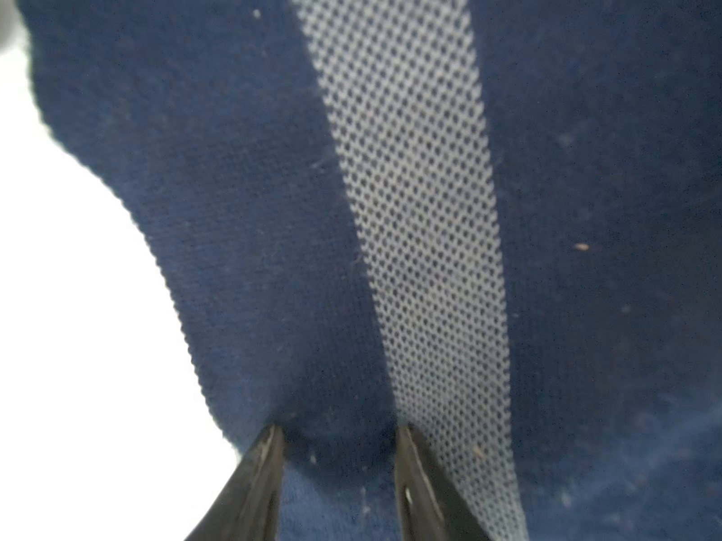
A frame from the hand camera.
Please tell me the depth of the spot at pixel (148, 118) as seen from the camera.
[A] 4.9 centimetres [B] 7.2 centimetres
[B] 7.2 centimetres
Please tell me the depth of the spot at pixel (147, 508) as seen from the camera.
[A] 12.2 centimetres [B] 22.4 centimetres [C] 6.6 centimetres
[A] 12.2 centimetres
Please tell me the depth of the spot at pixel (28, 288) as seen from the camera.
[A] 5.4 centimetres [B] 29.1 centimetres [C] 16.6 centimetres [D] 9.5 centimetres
[D] 9.5 centimetres
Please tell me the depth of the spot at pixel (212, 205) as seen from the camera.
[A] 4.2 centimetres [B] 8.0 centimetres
[B] 8.0 centimetres
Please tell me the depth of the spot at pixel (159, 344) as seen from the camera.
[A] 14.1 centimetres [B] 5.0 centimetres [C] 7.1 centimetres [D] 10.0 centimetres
[D] 10.0 centimetres
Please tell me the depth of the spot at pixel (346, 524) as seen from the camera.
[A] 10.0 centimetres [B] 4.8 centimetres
[A] 10.0 centimetres
